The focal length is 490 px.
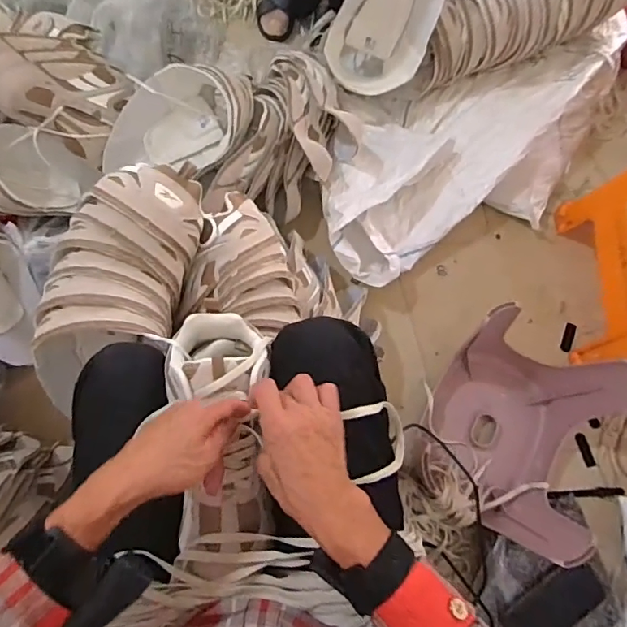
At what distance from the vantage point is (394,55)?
0.947 metres

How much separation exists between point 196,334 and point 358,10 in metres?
0.707

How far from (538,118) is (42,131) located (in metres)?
0.902

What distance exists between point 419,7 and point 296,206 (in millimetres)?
398

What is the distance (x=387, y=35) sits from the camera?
93.3 centimetres

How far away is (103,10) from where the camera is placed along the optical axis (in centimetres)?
94.6

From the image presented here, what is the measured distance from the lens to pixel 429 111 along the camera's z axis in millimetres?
1009

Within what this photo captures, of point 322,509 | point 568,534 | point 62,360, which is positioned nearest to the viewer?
point 322,509

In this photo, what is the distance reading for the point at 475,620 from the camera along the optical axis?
0.353 m

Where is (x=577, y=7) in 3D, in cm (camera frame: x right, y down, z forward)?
(46.7, -54.7, 92.4)

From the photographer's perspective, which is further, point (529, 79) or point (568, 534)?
point (529, 79)

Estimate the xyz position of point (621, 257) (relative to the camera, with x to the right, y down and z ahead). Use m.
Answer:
(0.504, -0.093, 0.866)

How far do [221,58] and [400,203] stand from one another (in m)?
0.527

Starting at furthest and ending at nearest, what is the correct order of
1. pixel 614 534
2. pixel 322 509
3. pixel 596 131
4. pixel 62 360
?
1. pixel 596 131
2. pixel 614 534
3. pixel 62 360
4. pixel 322 509

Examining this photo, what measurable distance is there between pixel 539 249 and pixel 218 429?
842 millimetres

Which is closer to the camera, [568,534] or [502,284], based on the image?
[568,534]

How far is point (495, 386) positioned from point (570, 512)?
0.784ft

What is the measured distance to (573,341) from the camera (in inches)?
38.49

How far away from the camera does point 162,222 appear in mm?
578

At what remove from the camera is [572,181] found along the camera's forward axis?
106.9 cm

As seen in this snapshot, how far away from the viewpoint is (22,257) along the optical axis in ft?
2.719

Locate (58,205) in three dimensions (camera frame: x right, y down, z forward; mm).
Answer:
(-475, -200, 867)

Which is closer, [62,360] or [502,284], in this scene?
[62,360]
